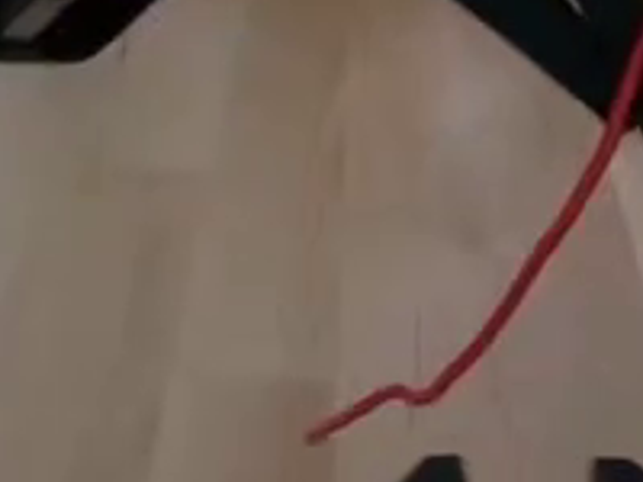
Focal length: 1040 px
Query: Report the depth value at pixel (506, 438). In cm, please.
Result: Approximately 24.1 cm
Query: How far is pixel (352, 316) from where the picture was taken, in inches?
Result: Approximately 11.0 in
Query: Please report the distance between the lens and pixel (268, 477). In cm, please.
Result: Approximately 23.6 cm
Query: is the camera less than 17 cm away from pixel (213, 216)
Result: No
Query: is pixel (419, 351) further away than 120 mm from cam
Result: Yes
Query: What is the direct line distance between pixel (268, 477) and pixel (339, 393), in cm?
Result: Approximately 3.1 cm
